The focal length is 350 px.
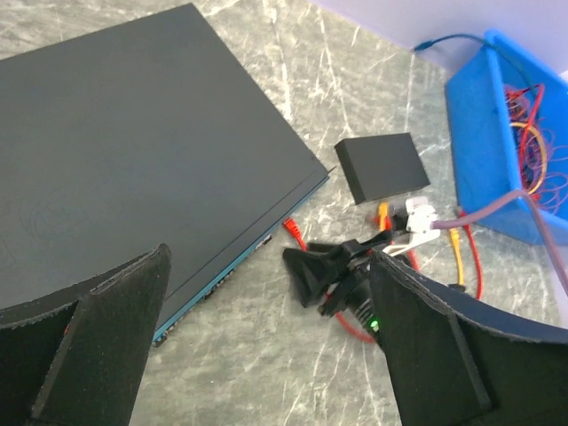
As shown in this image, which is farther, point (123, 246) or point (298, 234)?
point (298, 234)

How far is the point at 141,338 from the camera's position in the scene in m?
0.120

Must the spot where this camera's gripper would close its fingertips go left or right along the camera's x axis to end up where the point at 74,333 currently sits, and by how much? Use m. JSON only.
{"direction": "left", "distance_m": 0.044}

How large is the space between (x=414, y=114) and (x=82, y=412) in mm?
707

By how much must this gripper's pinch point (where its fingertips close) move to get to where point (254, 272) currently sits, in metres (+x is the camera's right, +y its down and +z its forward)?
(-0.029, 0.051, 0.271)

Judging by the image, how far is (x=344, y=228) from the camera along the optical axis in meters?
0.507

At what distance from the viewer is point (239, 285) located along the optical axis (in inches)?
16.01

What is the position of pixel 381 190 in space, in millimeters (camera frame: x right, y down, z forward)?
(150, -38, 529)

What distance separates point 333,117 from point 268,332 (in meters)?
0.350

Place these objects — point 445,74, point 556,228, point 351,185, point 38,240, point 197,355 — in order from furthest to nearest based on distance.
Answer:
1. point 445,74
2. point 556,228
3. point 351,185
4. point 197,355
5. point 38,240

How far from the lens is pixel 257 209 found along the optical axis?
0.398m

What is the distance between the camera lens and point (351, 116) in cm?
58.6

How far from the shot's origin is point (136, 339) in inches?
4.58

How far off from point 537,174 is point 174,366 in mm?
775

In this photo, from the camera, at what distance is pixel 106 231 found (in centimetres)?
31.8

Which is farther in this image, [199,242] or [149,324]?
[199,242]

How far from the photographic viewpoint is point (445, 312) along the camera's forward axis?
3.24 inches

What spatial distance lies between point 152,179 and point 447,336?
32.8cm

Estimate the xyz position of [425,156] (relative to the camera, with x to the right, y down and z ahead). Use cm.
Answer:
(26.8, -11.0, 65.0)

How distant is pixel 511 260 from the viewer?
0.680m

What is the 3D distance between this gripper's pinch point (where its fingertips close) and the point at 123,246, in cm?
22.3

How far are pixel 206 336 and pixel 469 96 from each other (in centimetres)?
65.3

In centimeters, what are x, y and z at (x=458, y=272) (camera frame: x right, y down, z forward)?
(30.2, 9.9, 59.3)

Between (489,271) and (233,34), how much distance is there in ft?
1.976

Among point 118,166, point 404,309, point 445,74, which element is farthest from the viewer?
point 445,74

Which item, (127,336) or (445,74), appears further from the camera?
(445,74)

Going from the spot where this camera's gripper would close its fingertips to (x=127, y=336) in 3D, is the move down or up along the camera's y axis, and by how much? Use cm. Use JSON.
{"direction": "down", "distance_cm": 2.1}
